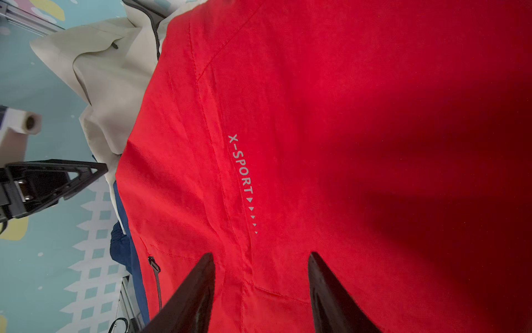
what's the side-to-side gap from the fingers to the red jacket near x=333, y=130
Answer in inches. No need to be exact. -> For the red jacket near x=333, y=130: 2 inches right.
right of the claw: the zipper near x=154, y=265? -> nope
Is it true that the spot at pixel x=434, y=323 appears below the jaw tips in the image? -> Yep.
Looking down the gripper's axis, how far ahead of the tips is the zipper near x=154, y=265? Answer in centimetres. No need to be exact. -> About 10 centimetres.
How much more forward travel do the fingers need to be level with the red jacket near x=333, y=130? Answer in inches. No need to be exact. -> Approximately 2 inches.
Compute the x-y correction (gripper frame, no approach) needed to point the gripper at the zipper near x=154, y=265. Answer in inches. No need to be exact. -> It's 6 inches left and 5 inches down.
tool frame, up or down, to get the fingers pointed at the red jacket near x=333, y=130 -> Shift up.
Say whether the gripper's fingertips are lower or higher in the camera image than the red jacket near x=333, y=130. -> In the camera image, the gripper's fingertips appear lower than the red jacket near x=333, y=130.
